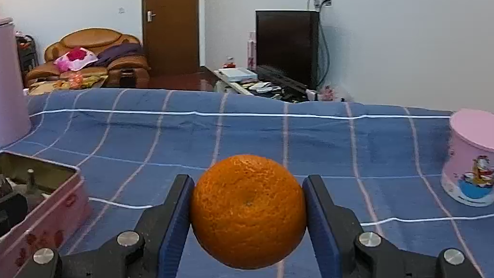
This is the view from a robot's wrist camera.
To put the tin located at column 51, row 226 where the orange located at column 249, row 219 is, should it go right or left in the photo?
right
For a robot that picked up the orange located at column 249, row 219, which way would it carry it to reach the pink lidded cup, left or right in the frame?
right
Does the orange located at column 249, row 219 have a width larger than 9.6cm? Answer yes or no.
no
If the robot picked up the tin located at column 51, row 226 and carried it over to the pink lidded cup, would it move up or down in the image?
up
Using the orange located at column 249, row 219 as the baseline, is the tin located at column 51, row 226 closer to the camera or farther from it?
farther
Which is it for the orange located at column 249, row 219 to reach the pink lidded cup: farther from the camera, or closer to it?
farther
